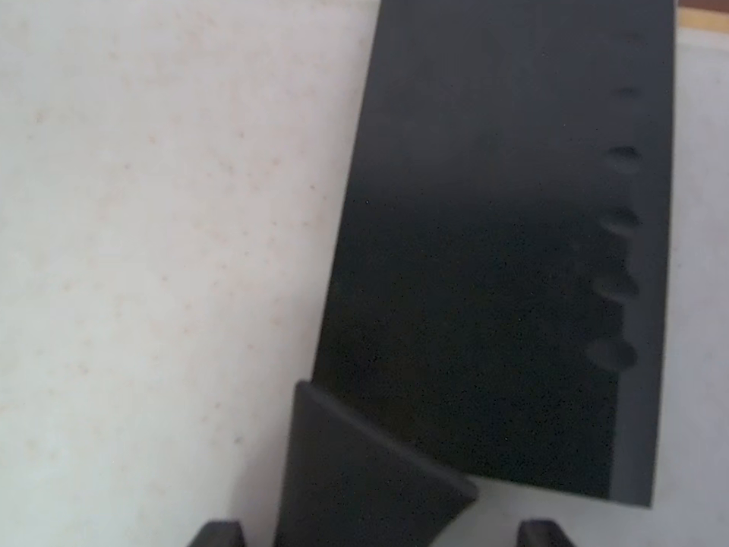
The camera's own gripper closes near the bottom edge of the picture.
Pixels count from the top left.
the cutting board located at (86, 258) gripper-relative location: 0.06 metres left, 0.04 metres up, 0.03 metres forward
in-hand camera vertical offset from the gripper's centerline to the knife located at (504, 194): 0.05 metres up
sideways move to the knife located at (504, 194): 0.03 metres right
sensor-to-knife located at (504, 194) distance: 0.10 metres
